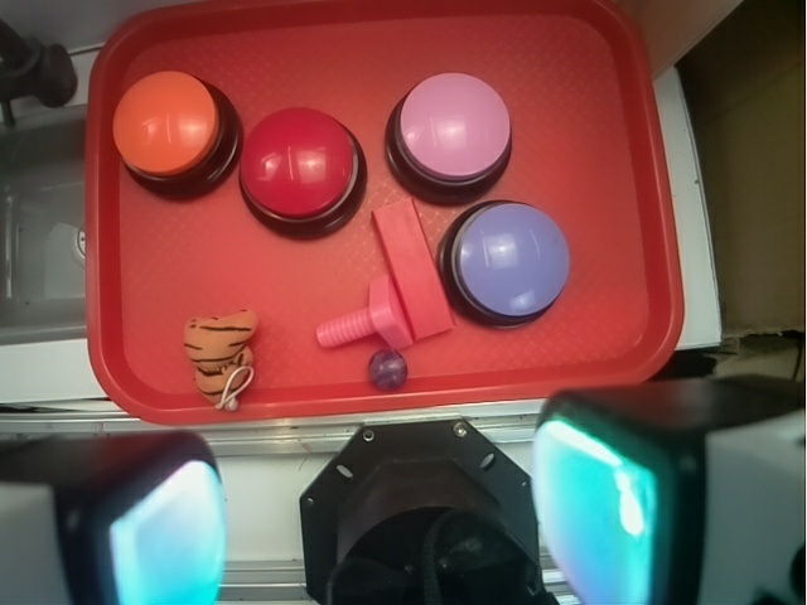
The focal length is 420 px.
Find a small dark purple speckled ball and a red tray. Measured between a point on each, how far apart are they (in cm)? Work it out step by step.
Small dark purple speckled ball: pixel (387, 368), depth ≈ 26.3 cm
Red tray: pixel (631, 189), depth ≈ 29.5 cm
Difference in the image plane ≈ 21.8 cm
Depth difference = 29.5 − 26.3 = 3.2 cm
Straight-line distance = √(difference in the image plane² + depth difference²) = √(21.8² + 3.2²) = 22.0 cm
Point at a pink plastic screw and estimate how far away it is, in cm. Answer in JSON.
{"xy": [380, 319], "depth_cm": 24.4}
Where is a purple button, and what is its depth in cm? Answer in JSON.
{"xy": [511, 261], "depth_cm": 25.4}
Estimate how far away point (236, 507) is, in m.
0.28
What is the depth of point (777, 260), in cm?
26.2
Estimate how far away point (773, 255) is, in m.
0.26
